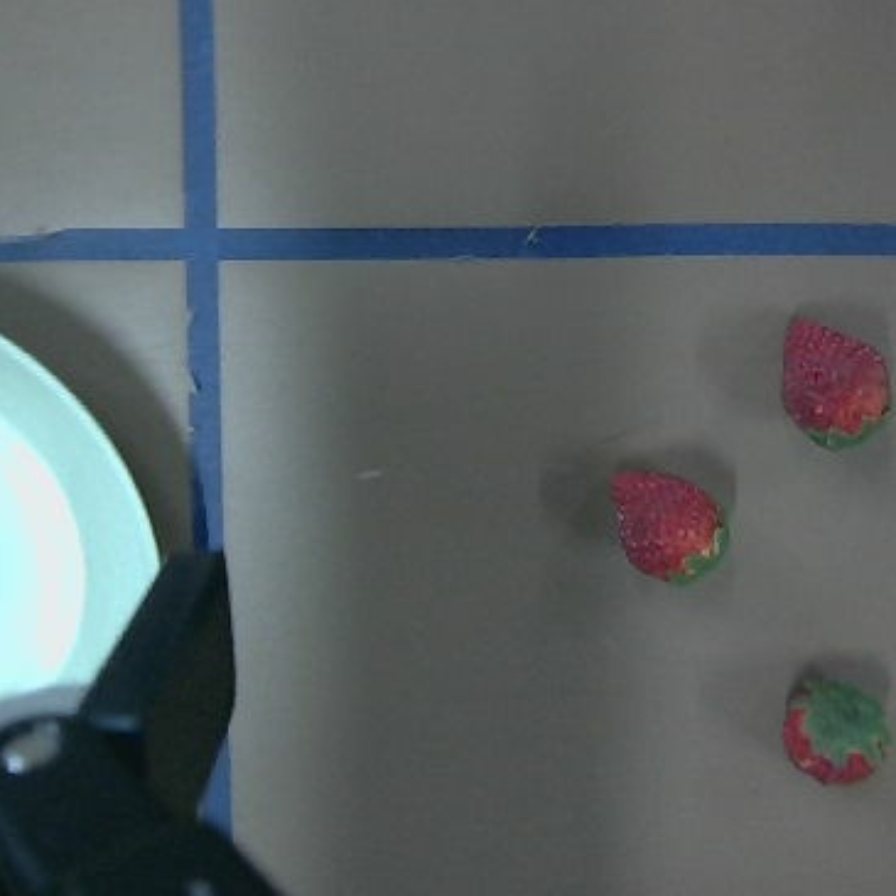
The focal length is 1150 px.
* **the strawberry near x=838, y=374 sideways correction:** 3 inches right
* **fingertip approach distance the strawberry near x=838, y=374:** 7 inches
